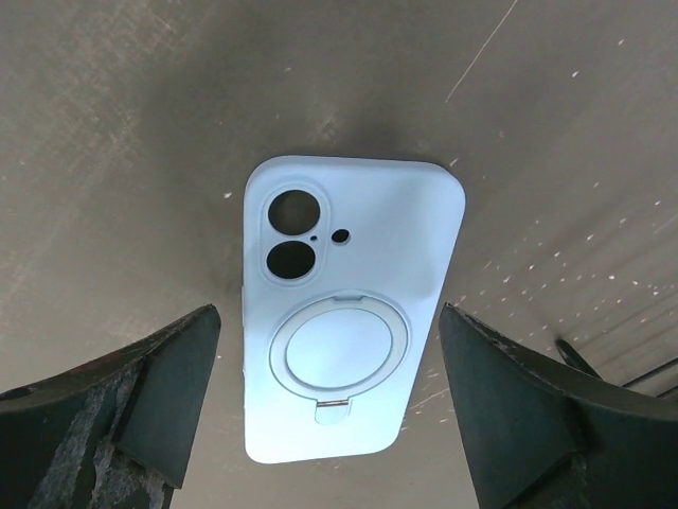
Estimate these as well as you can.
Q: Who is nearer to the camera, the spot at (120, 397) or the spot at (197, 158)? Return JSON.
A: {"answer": "spot at (120, 397)"}
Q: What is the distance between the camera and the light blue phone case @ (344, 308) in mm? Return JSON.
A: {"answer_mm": 155}
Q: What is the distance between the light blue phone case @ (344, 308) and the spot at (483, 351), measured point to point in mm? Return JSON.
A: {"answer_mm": 61}
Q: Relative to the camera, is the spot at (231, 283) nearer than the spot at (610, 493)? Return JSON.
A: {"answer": false}
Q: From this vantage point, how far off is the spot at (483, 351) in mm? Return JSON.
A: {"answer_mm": 106}
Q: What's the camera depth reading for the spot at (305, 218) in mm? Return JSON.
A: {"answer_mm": 137}
